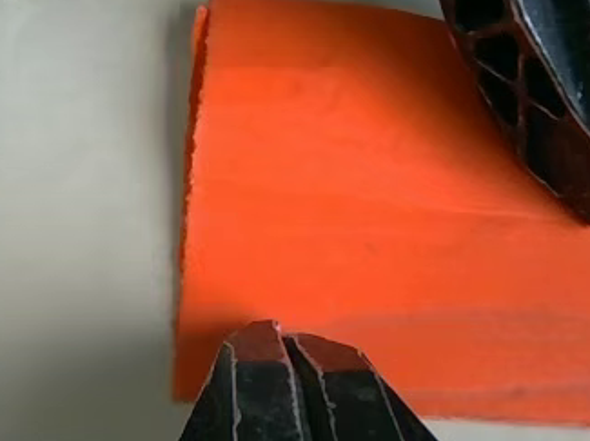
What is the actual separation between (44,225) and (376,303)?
54 mm

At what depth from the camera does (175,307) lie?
11.0 cm

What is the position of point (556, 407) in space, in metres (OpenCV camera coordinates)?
(0.038, 0.028, 0.106)

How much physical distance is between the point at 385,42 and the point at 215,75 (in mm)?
31

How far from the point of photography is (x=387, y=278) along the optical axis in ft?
0.37

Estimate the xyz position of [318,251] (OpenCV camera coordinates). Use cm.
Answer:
(0.4, 0.5, 11.2)

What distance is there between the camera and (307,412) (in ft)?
0.24

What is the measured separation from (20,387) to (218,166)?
0.151 feet

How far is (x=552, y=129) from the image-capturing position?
0.380ft

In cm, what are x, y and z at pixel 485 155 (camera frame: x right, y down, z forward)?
(3.2, -1.1, 12.5)

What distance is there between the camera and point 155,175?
119mm

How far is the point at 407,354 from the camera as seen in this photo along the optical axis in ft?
0.35

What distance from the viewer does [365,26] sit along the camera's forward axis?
13.0 cm

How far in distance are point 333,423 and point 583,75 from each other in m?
0.07

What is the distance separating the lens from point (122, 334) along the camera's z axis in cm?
10.7

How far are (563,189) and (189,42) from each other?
7.0cm

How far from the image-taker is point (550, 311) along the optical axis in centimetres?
11.3

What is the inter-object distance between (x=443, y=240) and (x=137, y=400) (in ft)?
0.18
